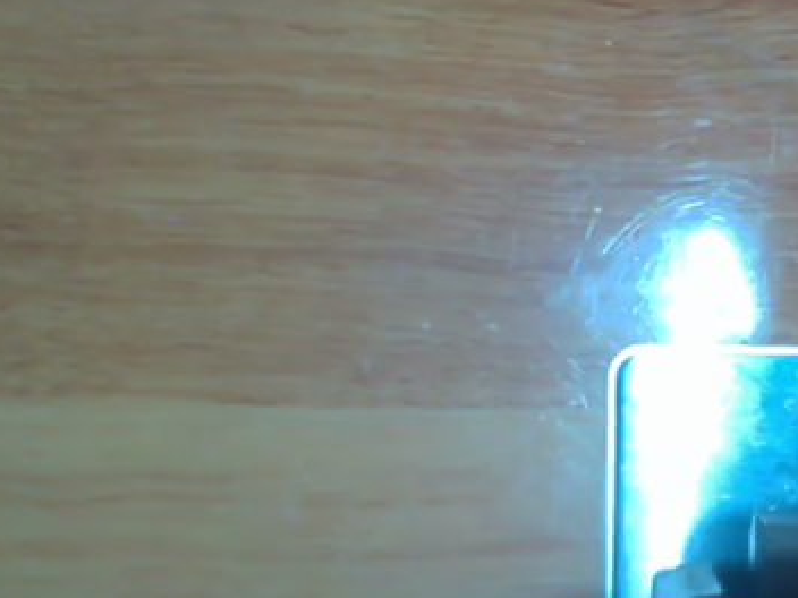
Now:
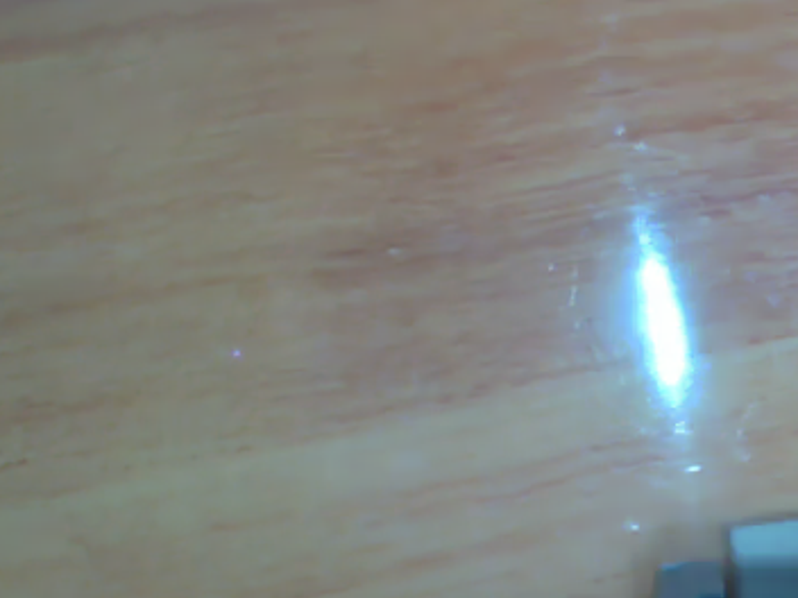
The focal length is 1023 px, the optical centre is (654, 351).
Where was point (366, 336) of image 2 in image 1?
[41, 318]
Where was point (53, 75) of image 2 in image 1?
out of view
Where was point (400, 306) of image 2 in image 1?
[89, 291]
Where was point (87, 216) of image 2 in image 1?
out of view
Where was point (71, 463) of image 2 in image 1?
out of view
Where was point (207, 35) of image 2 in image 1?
out of view
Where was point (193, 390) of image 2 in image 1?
out of view
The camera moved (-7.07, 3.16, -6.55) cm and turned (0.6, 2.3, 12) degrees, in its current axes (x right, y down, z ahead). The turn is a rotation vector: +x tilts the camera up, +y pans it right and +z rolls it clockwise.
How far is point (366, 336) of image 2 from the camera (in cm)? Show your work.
In image 1: (41, 318)
Lens distortion: small
Corrected for the turn = (41, 318) rotated by (-0.6, -2.3, -12) degrees = (-8, 464)
Parallax in x = -8 - 366 = -374 px
Pixels from centre = -8 - 654 = -662 px
Depth = (focal length * move right - pixels from centre * move ahead) / parallax = (1023 * (-7.07) - (-662) * (-6.55)) / (-374) = (-7232.61 - 4336.1) / (-374) = -11568.71 / (-374) = 30.9 cm
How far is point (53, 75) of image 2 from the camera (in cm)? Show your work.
In image 1: out of view, so can't triangulate
Depth: about 31.7 cm
